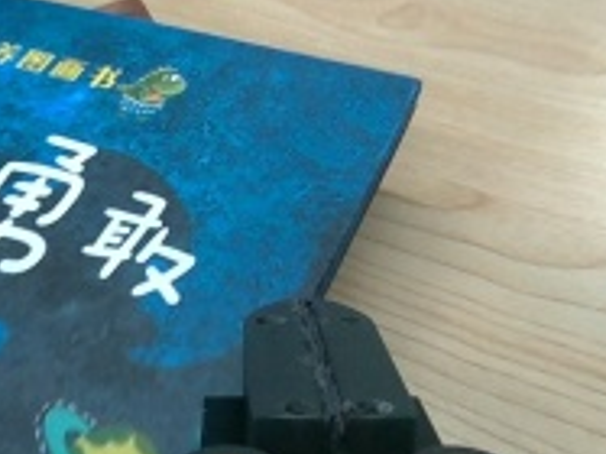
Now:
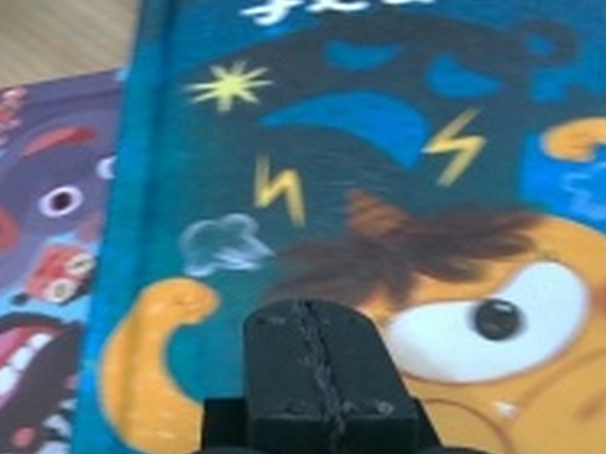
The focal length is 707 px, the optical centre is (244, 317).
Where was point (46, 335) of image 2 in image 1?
out of view
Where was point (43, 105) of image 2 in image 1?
out of view
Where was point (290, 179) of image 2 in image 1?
out of view
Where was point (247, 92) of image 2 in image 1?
out of view
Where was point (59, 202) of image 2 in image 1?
out of view
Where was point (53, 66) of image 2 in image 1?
out of view
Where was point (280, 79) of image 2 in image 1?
out of view
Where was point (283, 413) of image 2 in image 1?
on the gripper
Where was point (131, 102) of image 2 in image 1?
out of view
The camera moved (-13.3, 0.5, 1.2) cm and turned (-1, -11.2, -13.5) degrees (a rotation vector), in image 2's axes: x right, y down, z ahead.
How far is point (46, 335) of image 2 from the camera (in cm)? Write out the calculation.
Match in image 1: out of view, so can't triangulate
Depth by eye ≈ 13.9 cm
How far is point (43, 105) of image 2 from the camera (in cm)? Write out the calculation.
Match in image 1: out of view, so can't triangulate
Depth by eye ≈ 18.1 cm
